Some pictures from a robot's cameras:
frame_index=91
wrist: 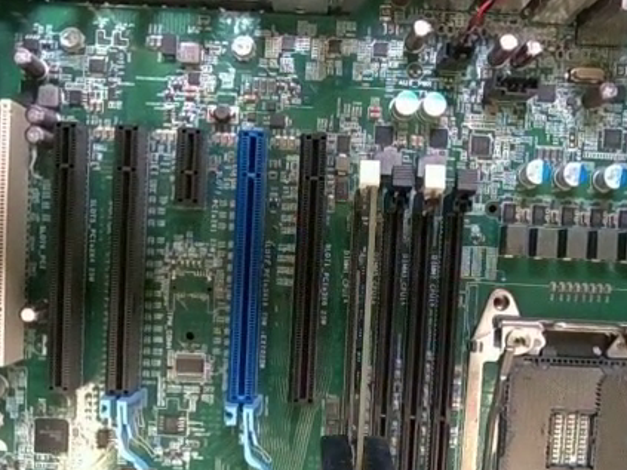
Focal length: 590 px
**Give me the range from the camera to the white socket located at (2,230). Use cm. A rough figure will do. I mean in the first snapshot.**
18

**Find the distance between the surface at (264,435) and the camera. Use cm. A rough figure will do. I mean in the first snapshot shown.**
20

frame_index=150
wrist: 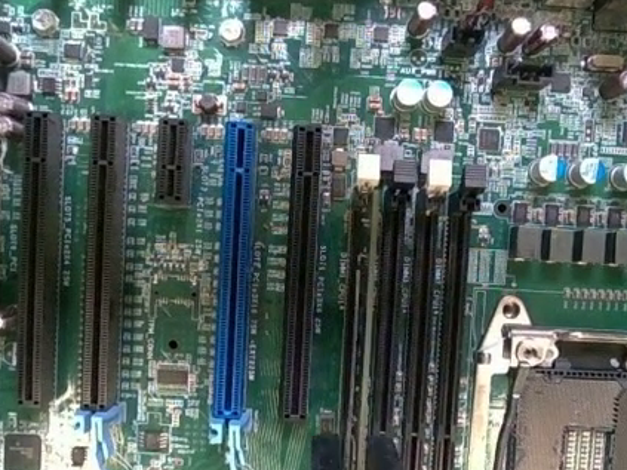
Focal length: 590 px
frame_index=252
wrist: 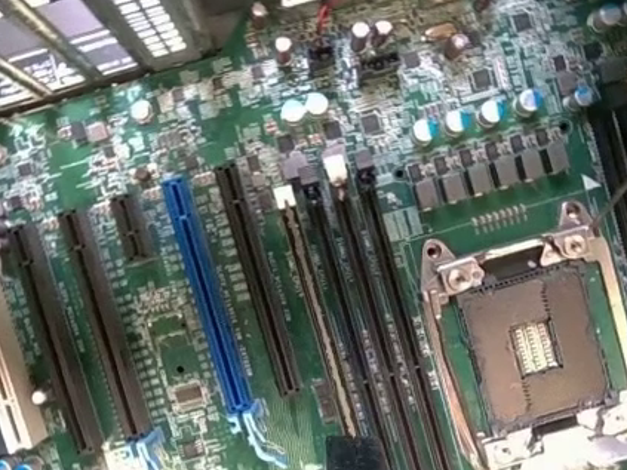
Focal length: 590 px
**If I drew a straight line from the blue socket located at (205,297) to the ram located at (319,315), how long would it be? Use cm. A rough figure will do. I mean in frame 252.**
4

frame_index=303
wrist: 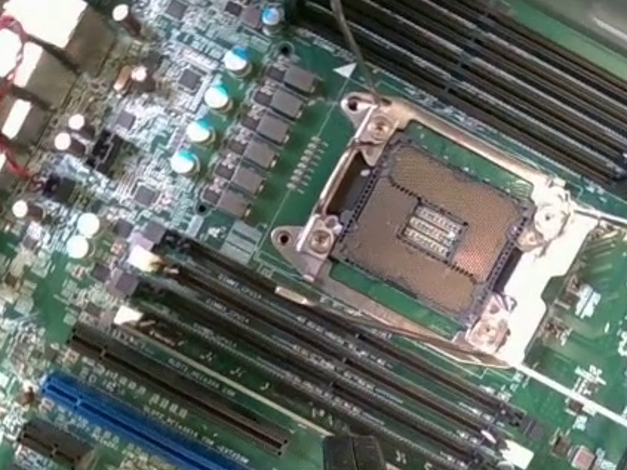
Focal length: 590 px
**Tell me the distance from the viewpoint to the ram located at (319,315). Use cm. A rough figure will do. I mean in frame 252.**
22

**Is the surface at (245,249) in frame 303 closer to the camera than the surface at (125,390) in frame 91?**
no

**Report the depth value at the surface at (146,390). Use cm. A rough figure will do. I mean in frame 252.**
22

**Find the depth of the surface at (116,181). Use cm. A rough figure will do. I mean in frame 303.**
22

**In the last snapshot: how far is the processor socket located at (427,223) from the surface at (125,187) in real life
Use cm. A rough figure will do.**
11

